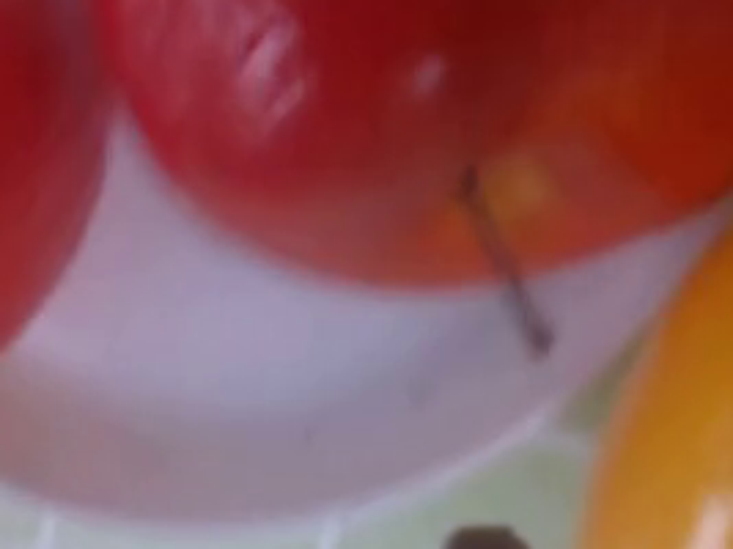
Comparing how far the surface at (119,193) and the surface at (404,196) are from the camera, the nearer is the surface at (404,196).
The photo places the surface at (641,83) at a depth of 16.5 centimetres.
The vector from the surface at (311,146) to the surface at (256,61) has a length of 1.1 centimetres.
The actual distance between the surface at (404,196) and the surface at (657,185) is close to 2.8 centimetres.
